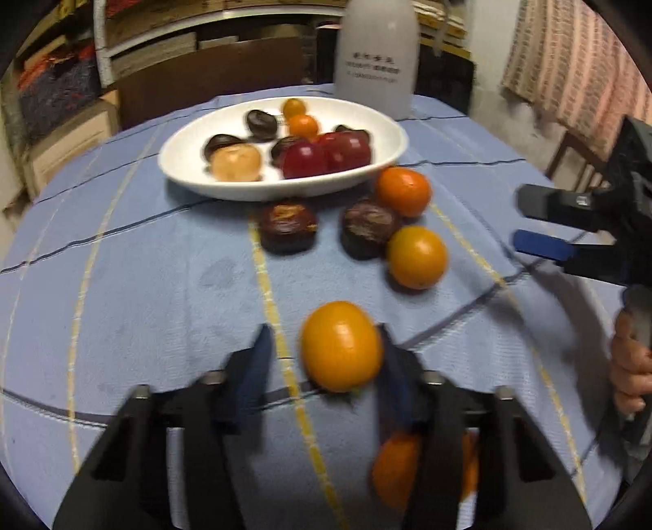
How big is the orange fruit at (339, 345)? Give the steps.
Physical span ≈ 3.4 cm
Endpoints: (303, 362), (376, 330)
Apparent span = sqrt((376 - 303)^2 + (362 - 330)^2) = 80 px
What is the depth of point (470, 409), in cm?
6.2
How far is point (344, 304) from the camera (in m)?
0.110
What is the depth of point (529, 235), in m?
0.150
